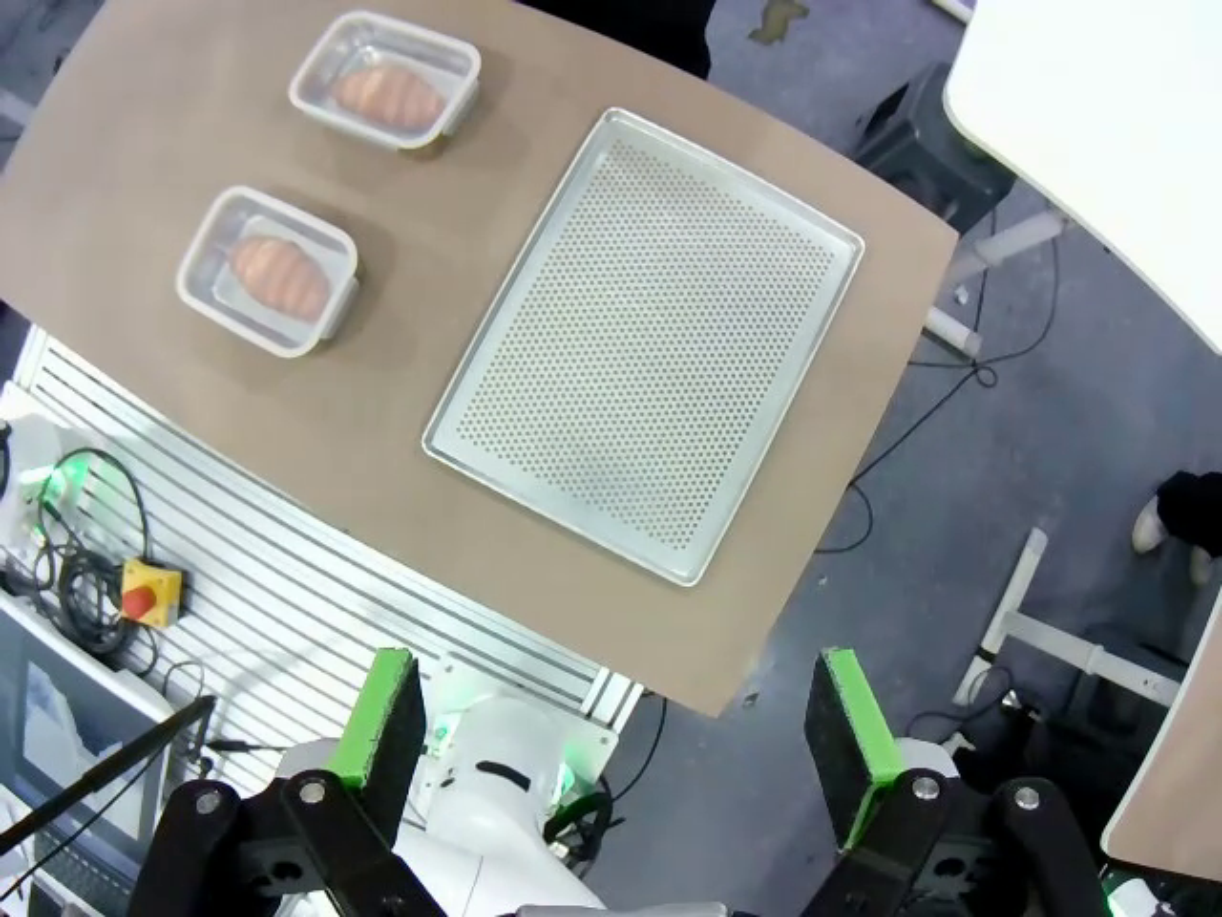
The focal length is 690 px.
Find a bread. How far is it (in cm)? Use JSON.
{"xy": [270, 266], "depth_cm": 62.0}
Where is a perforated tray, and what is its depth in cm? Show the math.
Location: (621, 390)
Opposite edges: (511, 272), (782, 416)
Apparent span = sqrt((782 - 511)^2 + (416 - 272)^2) = 307 px
Physical span: about 30.8 cm
Distance from the camera = focal length * physical span / apparent span = 690 * 30.8 / 307 = 69.2 cm
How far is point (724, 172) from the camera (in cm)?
67.0
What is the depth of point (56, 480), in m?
0.76
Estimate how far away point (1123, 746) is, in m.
1.36
